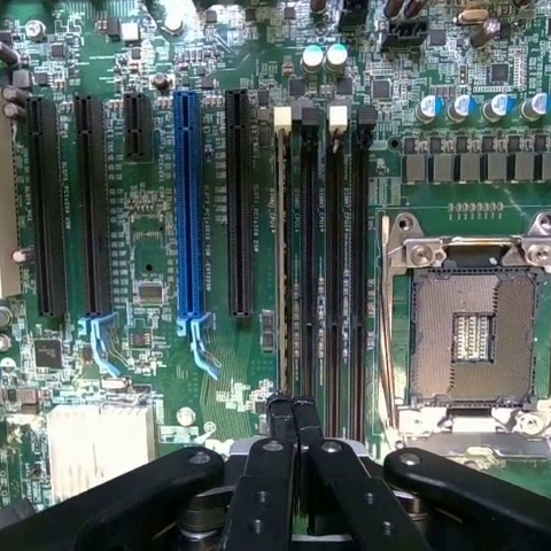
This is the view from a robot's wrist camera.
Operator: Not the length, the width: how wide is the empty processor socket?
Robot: The estimated width of the empty processor socket is 5cm.
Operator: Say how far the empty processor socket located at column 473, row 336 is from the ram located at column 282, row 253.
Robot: From the empty processor socket to the ram it is 9cm.
